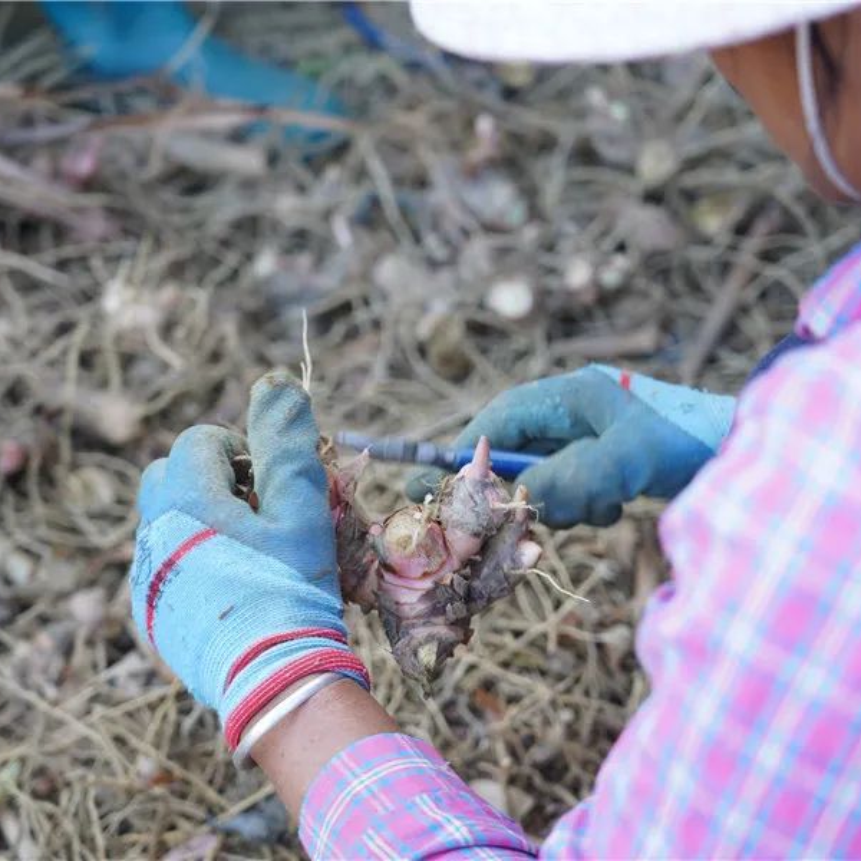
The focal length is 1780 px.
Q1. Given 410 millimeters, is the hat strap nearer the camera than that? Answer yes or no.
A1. No.

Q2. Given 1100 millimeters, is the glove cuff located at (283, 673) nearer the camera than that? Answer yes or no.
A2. Yes.

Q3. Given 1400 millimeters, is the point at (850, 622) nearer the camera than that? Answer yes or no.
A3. Yes.

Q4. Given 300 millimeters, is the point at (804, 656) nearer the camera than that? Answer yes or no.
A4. No.

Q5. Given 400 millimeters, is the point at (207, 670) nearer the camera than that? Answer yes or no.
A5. No.

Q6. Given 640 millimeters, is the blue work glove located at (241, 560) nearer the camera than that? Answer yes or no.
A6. No.

